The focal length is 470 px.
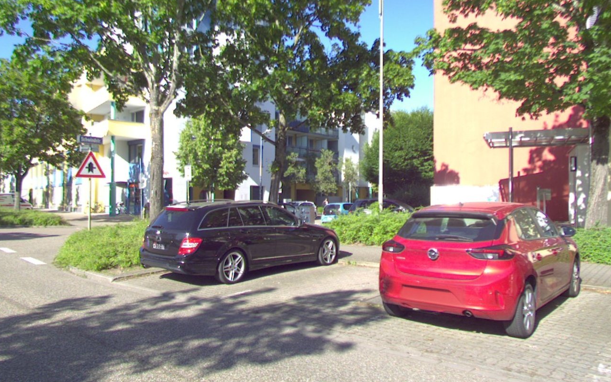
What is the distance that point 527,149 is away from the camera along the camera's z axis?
21.5 meters

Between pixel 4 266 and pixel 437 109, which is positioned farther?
pixel 437 109

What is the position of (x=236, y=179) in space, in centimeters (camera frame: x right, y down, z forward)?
(-520, -84, 3544)

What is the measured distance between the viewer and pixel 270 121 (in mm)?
17190

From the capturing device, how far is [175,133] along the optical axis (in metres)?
36.8

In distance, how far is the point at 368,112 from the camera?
1906 centimetres

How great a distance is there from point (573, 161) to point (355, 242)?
27.6ft

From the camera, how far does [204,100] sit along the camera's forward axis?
58.8 feet

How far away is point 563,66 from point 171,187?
113 ft

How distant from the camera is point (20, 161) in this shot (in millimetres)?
26710

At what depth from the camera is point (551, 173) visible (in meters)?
20.9

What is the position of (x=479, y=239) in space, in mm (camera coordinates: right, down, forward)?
(1854, 507, 5164)

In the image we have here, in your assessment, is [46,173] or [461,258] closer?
[461,258]

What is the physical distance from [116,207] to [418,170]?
84.9ft

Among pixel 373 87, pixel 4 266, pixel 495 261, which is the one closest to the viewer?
pixel 495 261

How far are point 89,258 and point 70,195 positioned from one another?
137 feet

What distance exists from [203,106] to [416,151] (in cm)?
1312

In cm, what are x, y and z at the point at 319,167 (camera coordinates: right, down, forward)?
(140, -241, 4971)

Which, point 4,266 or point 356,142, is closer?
point 4,266

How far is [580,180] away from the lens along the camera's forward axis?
16.3 m

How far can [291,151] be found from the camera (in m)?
47.1

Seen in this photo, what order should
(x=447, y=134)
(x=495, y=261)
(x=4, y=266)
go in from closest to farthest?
(x=495, y=261), (x=4, y=266), (x=447, y=134)

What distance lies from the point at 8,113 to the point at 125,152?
14.8m
